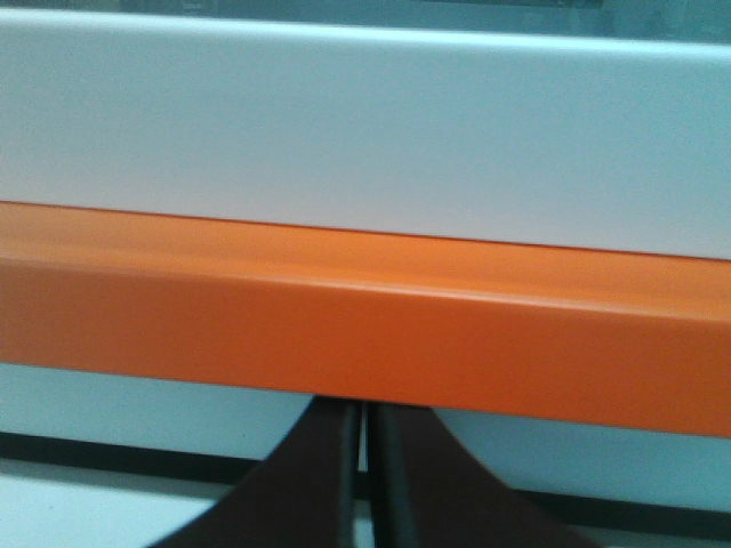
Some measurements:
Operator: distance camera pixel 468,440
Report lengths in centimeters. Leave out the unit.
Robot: 15.4
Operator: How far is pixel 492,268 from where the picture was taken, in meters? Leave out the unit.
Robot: 0.100
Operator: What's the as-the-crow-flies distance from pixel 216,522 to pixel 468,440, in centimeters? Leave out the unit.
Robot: 10.2
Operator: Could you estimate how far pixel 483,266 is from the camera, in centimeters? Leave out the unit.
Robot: 10.1
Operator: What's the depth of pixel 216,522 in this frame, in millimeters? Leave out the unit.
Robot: 64
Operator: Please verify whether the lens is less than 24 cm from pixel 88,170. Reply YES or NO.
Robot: YES.
